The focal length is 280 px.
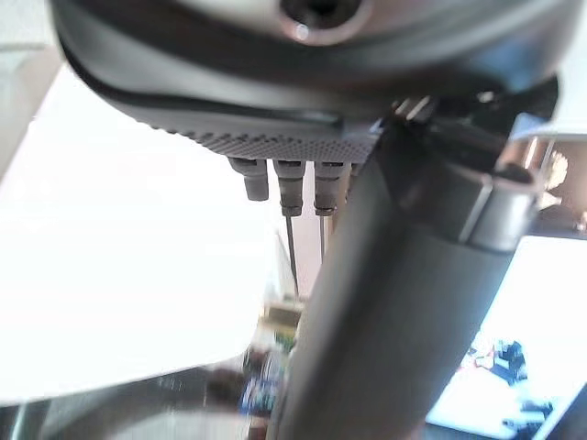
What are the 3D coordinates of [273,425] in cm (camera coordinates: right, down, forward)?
(-1.1, 6.5, 9.3)

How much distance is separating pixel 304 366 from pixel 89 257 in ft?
0.801

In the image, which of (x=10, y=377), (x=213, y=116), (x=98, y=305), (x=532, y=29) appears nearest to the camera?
(x=532, y=29)

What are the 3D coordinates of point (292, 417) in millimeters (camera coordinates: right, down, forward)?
(-4, 53, 78)

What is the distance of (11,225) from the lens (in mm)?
177

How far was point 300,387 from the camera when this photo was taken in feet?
0.241

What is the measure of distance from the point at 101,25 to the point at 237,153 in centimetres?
4.7

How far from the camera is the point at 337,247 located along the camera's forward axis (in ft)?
0.203

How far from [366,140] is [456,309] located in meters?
0.041

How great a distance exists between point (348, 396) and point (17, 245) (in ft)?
0.770

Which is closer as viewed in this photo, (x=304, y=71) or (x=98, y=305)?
(x=304, y=71)

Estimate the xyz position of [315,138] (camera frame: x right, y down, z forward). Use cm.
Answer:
(0.2, -2.3, 6.8)

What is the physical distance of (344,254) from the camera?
59 millimetres

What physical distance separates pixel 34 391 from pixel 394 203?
23.1cm

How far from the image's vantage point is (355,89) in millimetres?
47

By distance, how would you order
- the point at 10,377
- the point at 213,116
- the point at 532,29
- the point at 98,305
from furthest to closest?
the point at 98,305 → the point at 10,377 → the point at 213,116 → the point at 532,29

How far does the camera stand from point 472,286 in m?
0.049

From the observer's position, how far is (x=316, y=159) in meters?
0.093

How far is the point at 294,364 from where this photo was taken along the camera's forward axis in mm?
76

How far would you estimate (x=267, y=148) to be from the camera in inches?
3.14

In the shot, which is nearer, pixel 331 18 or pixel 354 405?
pixel 331 18

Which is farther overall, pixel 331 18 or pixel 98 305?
pixel 98 305
